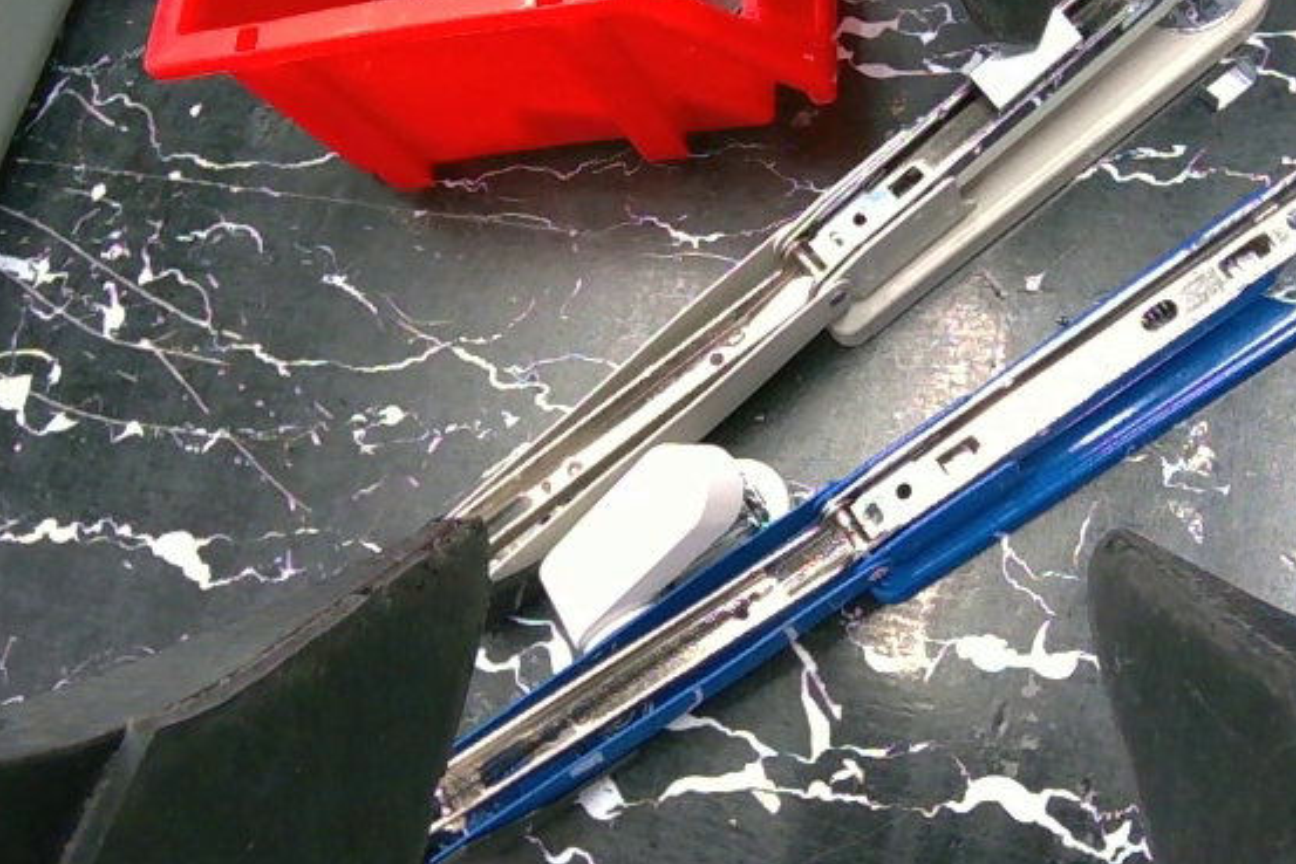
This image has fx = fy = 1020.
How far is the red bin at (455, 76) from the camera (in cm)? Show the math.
Real size: about 18.5 cm
Opposite edges: (155, 22), (835, 22)
Size in the image = 835 - 155 = 680 px
Distance from the camera = focal length * real size / size in the image = 1020 * 18.5 / 680 = 27.8 cm
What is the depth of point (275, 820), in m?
0.091
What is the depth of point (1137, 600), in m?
0.129
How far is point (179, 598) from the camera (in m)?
0.319
